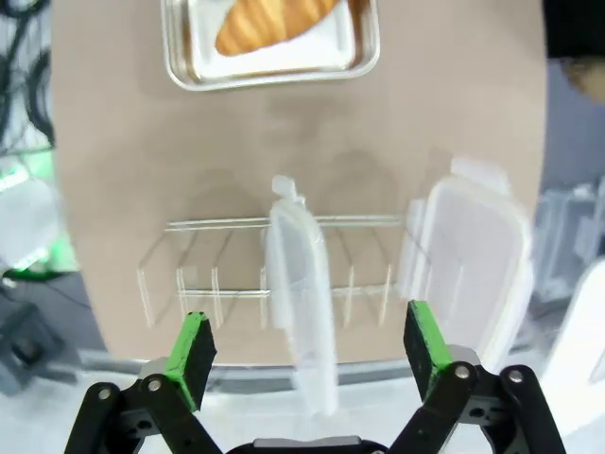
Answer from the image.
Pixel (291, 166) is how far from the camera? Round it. 0.35 metres.
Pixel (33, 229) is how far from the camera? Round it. 0.45 metres.
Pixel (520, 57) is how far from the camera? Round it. 0.31 metres.
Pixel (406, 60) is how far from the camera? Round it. 0.31 metres.
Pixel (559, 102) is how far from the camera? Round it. 1.13 metres.
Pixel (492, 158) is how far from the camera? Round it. 0.36 metres.
